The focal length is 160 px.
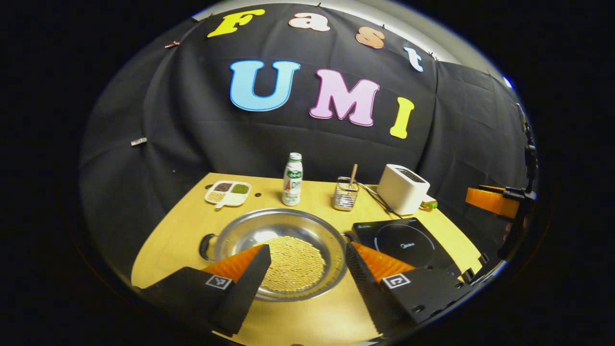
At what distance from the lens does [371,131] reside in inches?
30.82

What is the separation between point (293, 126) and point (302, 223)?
53.2 cm

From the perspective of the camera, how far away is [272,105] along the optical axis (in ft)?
2.09

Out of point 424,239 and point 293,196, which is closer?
point 424,239

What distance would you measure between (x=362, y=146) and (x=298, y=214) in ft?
2.02

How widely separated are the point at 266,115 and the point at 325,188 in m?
0.47

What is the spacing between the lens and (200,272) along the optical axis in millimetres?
68

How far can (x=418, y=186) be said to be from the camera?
1.487 ft

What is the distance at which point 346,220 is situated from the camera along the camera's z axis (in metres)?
0.49

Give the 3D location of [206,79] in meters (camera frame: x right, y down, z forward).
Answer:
(-0.485, -0.530, 0.478)

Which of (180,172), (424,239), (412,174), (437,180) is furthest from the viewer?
(437,180)

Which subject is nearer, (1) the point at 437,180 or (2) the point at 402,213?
(2) the point at 402,213

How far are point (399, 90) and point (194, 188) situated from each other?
1.24 metres

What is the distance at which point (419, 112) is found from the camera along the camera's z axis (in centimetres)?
75.2

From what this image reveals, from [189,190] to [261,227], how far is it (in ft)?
2.12

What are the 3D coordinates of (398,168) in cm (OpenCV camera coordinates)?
(41.6, -3.9, 61.5)

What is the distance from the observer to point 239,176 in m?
0.70

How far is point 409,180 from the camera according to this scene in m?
0.48

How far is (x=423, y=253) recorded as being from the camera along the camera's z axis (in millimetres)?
270

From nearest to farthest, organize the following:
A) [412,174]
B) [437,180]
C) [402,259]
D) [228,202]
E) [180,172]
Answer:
[402,259]
[228,202]
[412,174]
[180,172]
[437,180]

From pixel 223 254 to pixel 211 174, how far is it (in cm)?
56.9

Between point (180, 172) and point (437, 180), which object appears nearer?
point (180, 172)

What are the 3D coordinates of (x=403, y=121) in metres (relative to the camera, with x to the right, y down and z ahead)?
(0.603, -0.389, 0.770)
